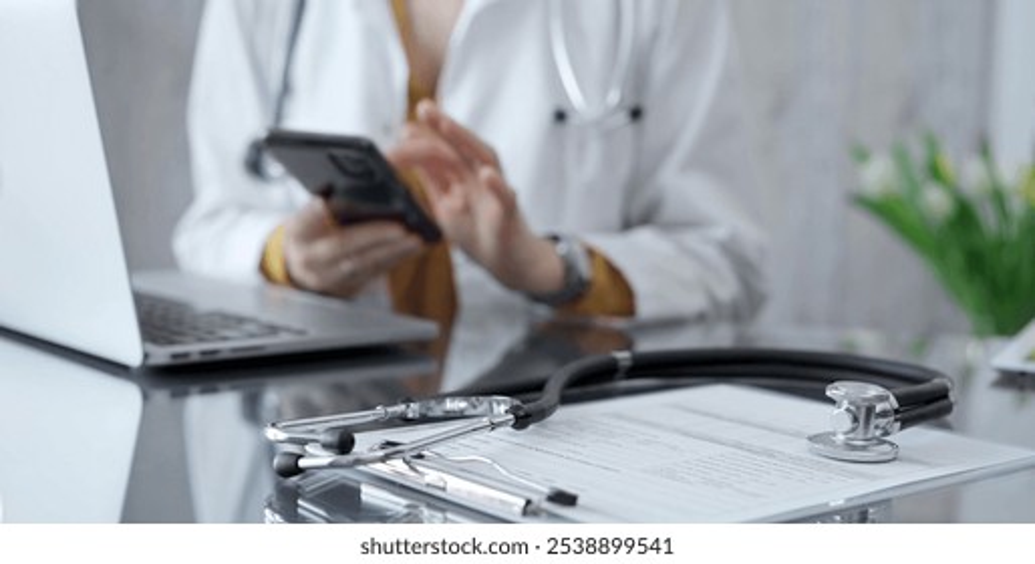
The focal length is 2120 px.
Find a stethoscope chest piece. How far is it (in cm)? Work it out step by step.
Position in the image: (858, 424)
Edge pixels: (842, 460), (876, 385)
Apparent span = √((876 − 842)² + (460 − 385)²) = 82 px
Physical span ≈ 4.2 cm
Depth = focal length × physical span ÷ apparent span = 2120 × 4.2 ÷ 82 = 108.6 cm
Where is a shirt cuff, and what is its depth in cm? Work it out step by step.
Position in the image: (274, 258)
Edge pixels: (274, 230), (276, 283)
Apparent span = √((276 − 274)² + (283 − 230)²) = 53 px
Physical span ≈ 4.4 cm
Depth = focal length × physical span ÷ apparent span = 2120 × 4.4 ÷ 53 = 176.0 cm
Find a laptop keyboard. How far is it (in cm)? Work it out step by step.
Position in the image: (200, 323)
Edge pixels: (137, 315), (303, 333)
Apparent span = √((303 − 137)² + (333 − 315)²) = 167 px
Physical span ≈ 11.7 cm
Depth = focal length × physical span ÷ apparent span = 2120 × 11.7 ÷ 167 = 148.5 cm
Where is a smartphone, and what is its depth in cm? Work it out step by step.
Position in the image: (349, 178)
Edge pixels: (268, 133), (439, 232)
Apparent span = √((439 − 268)² + (232 − 133)²) = 198 px
Physical span ≈ 15.1 cm
Depth = focal length × physical span ÷ apparent span = 2120 × 15.1 ÷ 198 = 161.7 cm
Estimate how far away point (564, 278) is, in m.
1.80
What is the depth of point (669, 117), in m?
2.05
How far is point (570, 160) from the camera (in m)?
2.06
